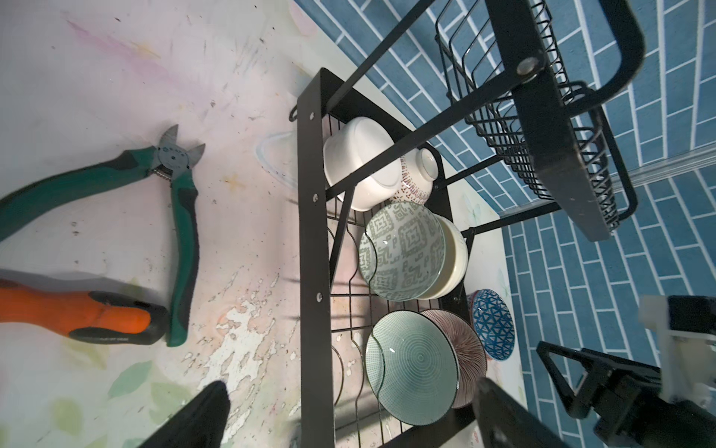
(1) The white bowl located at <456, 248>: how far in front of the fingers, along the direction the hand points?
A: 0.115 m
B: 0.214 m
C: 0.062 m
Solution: B
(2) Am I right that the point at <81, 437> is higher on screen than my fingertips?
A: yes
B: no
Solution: B
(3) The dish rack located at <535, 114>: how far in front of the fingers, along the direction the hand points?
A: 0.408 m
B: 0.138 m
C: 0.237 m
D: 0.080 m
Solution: D
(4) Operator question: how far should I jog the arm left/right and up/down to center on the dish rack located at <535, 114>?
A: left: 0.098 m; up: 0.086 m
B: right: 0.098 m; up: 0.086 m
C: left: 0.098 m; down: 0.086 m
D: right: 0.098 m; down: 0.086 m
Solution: B
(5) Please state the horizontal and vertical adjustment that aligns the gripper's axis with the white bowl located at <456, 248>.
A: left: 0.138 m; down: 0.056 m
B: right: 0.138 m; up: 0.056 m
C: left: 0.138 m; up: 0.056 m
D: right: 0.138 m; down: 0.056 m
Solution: D
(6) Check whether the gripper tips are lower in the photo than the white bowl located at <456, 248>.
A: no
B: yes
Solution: B
